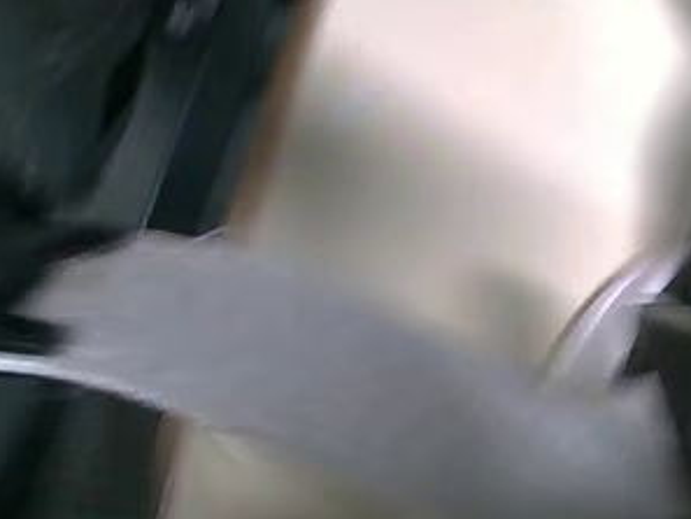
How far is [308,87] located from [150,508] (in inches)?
3.41

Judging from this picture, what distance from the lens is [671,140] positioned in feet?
0.590

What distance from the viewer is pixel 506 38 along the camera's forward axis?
0.549 ft

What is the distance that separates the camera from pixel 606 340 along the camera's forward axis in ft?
0.521

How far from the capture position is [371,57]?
0.507ft

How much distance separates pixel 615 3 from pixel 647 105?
0.021 m

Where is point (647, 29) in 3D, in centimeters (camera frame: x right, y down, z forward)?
(6.0, -4.6, 18.3)

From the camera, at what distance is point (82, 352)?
0.265 ft

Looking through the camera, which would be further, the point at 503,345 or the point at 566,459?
the point at 503,345

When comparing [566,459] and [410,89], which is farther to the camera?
[410,89]

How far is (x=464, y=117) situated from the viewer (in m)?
0.160

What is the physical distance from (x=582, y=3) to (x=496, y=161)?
0.134 ft

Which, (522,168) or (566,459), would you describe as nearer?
(566,459)

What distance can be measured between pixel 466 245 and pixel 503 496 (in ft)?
0.215

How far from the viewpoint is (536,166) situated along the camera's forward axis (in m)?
0.164

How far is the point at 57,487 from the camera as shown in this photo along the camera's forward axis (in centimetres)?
7.0

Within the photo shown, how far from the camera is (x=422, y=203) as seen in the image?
15.2cm

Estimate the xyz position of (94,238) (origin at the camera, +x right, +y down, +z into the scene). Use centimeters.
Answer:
(-2.7, -0.2, 9.7)

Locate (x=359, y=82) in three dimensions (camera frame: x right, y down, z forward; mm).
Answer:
(2, -29, 152)
